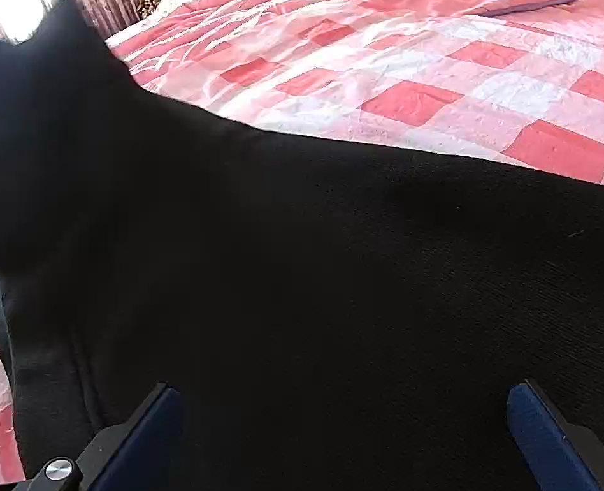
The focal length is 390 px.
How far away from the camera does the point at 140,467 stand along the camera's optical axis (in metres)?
0.081

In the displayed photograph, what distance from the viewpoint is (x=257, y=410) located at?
5.61 inches

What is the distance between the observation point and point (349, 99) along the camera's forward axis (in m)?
0.284

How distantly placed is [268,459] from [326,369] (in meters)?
0.041

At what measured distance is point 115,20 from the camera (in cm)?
301.3

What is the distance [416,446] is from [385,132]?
187mm

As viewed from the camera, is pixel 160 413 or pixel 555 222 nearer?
pixel 160 413

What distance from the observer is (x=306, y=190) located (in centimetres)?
21.3

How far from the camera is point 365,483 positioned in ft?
0.366

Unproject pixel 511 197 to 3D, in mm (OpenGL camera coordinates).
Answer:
(95, 23, -160)

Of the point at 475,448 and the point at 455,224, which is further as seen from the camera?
the point at 455,224

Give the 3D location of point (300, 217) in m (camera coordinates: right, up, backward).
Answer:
(-0.001, 0.014, -0.201)

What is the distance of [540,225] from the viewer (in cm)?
14.8

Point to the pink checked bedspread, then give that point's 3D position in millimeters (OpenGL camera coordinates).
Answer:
(565, 109), at (171, 96, -208)

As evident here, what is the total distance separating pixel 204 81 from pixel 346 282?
0.357m

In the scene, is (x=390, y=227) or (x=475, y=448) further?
(x=390, y=227)

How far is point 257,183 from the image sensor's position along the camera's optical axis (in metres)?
0.229

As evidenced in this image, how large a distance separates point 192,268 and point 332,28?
38.0 centimetres
